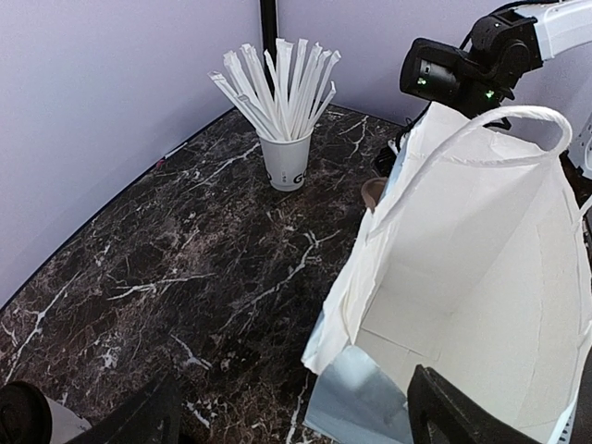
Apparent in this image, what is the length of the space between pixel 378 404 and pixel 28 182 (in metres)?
0.564

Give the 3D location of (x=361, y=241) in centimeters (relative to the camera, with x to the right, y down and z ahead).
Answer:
(3.3, 0.8, 14.0)

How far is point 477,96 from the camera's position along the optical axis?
0.304 metres

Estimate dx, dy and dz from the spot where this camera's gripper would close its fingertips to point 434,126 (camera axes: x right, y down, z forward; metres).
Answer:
(0.104, -0.125, 0.115)

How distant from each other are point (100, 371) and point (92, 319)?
8.2cm

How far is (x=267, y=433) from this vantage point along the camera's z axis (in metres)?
0.293

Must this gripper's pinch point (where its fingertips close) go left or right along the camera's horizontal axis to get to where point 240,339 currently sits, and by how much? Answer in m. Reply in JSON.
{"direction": "left", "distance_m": 0.060}

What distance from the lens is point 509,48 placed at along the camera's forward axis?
237 millimetres

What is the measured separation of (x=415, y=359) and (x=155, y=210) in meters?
0.466

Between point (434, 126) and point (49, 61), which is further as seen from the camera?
point (49, 61)

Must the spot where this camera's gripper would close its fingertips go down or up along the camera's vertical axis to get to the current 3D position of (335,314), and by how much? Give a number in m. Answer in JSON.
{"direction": "up", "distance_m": 0.018}

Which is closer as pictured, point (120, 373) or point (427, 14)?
point (120, 373)

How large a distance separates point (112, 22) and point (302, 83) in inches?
13.89

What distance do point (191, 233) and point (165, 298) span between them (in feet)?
0.385

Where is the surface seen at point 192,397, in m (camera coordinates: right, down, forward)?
(-0.111, 0.202, 0.319)

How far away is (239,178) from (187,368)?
34.2cm

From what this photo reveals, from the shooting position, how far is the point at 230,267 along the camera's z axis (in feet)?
1.444

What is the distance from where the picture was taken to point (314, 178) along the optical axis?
55.8 cm

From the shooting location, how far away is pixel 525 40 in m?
0.230

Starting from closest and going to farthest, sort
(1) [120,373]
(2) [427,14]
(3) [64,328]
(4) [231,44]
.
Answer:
(1) [120,373] < (3) [64,328] < (2) [427,14] < (4) [231,44]

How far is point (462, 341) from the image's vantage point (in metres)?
0.288

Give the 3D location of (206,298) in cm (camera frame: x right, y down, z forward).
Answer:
(-10.9, 10.0, 40.9)

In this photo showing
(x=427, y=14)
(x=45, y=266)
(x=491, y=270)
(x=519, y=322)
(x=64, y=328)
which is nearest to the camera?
(x=519, y=322)

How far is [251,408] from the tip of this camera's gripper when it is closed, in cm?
27.1

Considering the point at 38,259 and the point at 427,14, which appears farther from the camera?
the point at 427,14

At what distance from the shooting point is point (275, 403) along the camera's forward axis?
0.316 metres

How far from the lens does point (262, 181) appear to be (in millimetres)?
558
